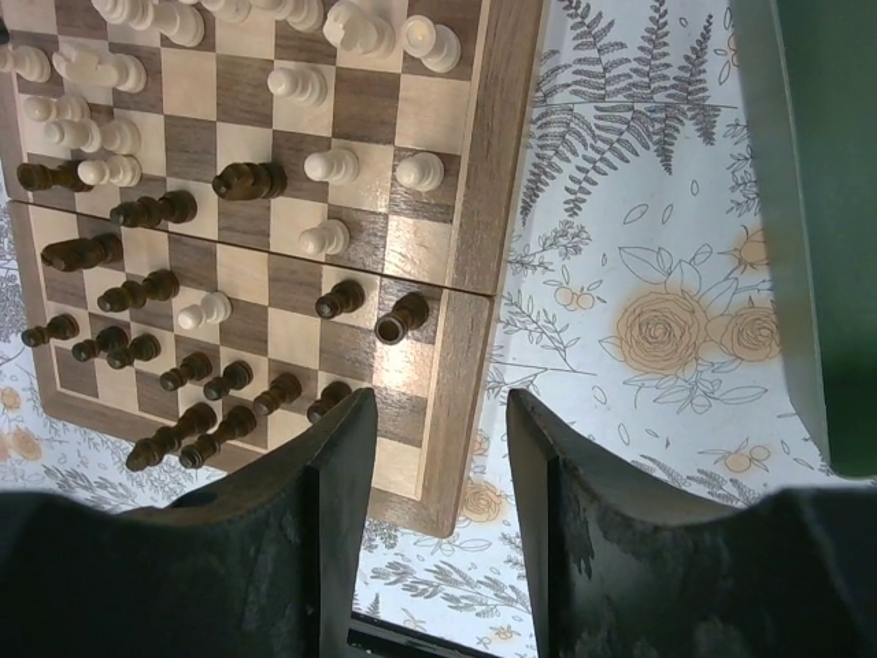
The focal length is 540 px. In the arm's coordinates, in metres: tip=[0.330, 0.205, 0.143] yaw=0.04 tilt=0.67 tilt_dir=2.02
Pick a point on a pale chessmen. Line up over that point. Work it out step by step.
Pale chessmen: pixel (336, 167)
Where the gripper would land: (519, 306)
Offset right in the image ≈ -0.072 m
Offset up in the image ≈ 0.067 m
Image right, in the arm's axes = (cos(yaw), sin(yaw)) = (cos(0.04), sin(0.04)) = (0.999, 0.040)
Image up, in the arm's axes = (-sin(yaw), cos(yaw)) = (-0.040, 0.999)
Move = offset right · image right + offset up · image up = -0.072 · (0.999, 0.040) + 0.067 · (-0.040, 0.999) = (-0.075, 0.064) m
New position = tip + move = (0.330, 0.205) + (-0.075, 0.064) = (0.255, 0.269) m
Distance to move = √((-0.075)² + 0.064²) = 0.099 m
Lined up already (within 0.02 m)? 0.099 ≥ 0.02, so no
